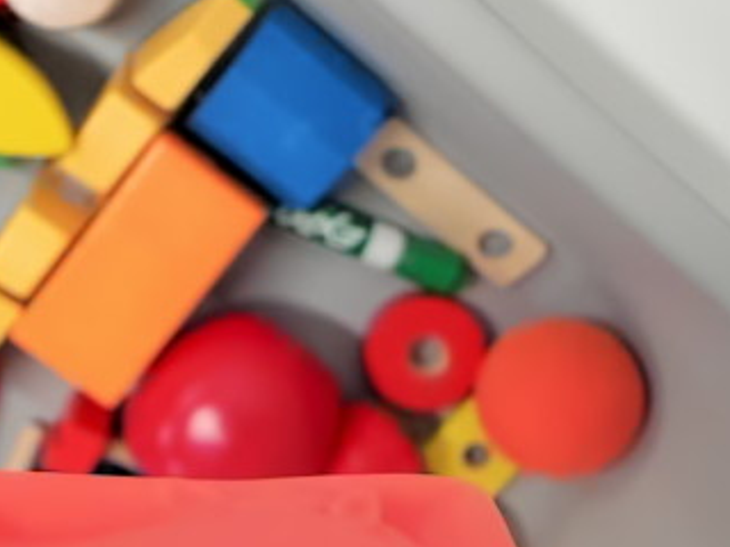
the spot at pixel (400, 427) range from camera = 47.2 cm
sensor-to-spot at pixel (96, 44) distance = 43.0 cm
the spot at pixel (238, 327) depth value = 41.5 cm
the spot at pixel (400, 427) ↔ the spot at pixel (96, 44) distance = 19.2 cm
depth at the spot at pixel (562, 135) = 34.0 cm
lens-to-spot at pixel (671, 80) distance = 45.8 cm
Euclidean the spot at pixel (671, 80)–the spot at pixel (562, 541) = 18.5 cm
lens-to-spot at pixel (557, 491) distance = 48.1 cm
